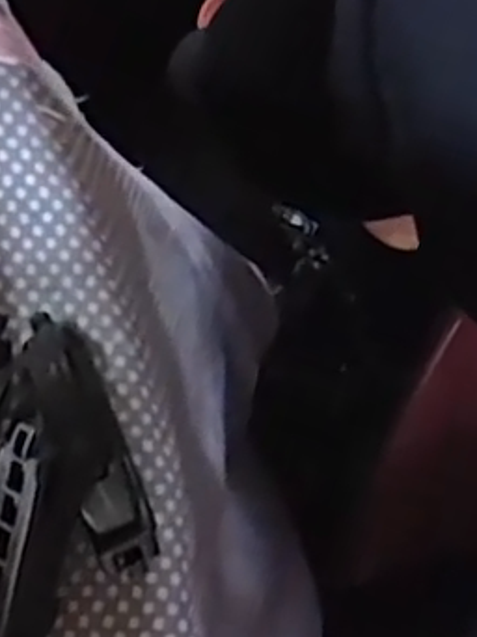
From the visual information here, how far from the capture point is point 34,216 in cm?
32.0

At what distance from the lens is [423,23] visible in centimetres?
39.7

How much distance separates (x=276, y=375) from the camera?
3.571 feet

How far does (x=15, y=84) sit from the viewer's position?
326 mm

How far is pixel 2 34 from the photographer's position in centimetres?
33.1

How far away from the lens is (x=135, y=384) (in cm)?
31.0

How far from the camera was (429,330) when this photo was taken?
1.075 meters

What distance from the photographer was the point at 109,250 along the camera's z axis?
324 millimetres
